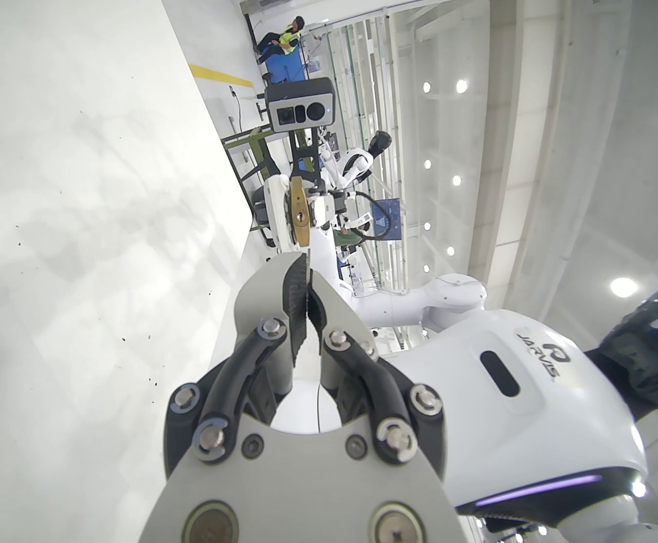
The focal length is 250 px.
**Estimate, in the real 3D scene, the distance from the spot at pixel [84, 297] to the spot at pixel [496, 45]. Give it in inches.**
199.2 in

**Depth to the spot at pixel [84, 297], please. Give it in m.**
0.206 m

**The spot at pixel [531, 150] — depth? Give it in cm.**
318.1 cm

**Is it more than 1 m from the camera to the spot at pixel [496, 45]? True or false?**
true

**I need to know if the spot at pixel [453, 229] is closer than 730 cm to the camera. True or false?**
true

